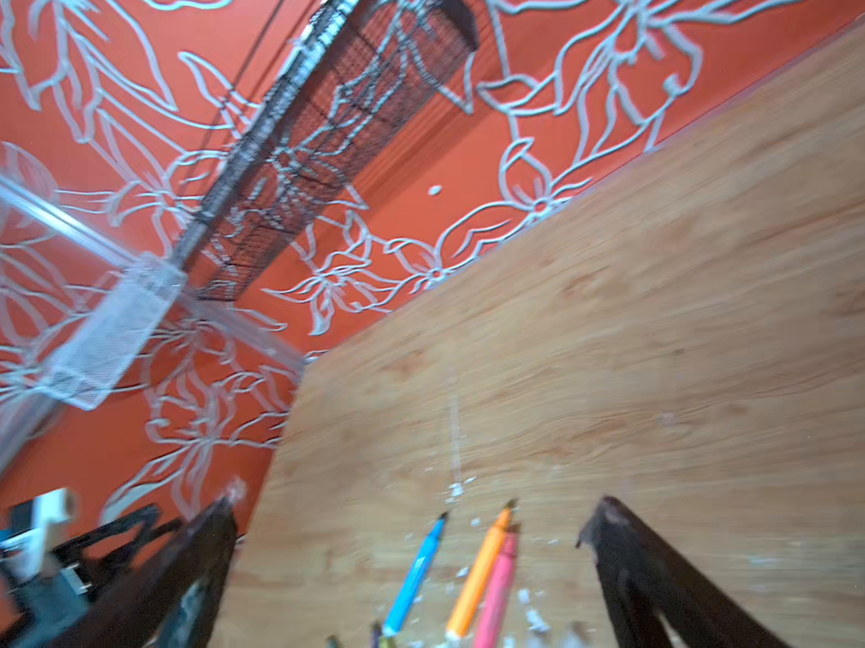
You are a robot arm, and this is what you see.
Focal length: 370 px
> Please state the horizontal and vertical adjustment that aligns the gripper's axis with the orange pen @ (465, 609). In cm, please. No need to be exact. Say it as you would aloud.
five centimetres right, then thirty-one centimetres down
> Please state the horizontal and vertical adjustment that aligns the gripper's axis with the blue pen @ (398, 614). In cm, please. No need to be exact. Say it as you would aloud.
one centimetre left, then thirty-seven centimetres down
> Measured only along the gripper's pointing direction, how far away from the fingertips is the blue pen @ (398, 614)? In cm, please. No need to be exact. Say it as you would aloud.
fifteen centimetres
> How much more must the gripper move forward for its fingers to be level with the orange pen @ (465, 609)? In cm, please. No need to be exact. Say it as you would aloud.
thirteen centimetres
